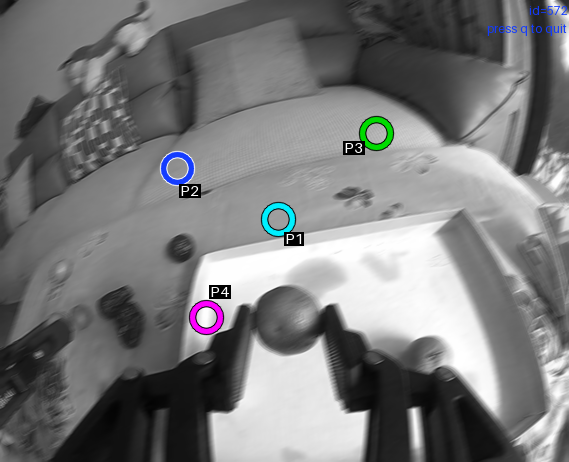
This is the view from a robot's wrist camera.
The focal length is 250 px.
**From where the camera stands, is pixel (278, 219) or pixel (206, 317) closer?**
Pixel (206, 317).

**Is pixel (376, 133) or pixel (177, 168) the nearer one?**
Pixel (376, 133).

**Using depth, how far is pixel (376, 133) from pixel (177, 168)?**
42.9 centimeters.

